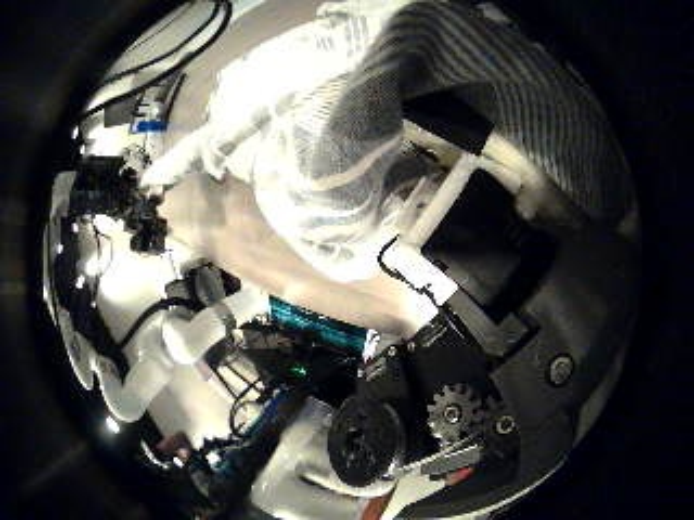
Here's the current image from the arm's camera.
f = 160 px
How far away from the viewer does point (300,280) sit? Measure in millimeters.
302 mm
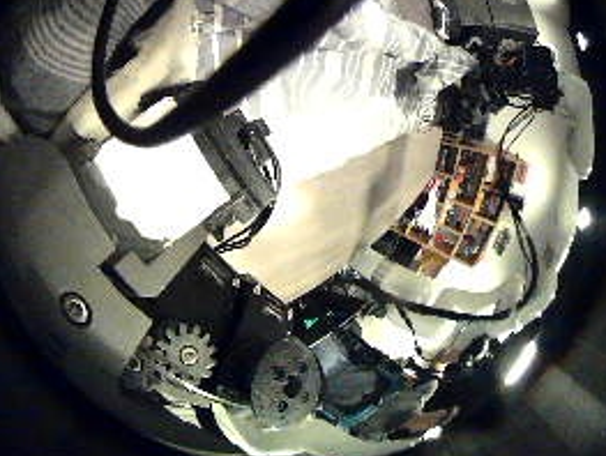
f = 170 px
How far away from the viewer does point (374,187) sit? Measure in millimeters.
371 mm
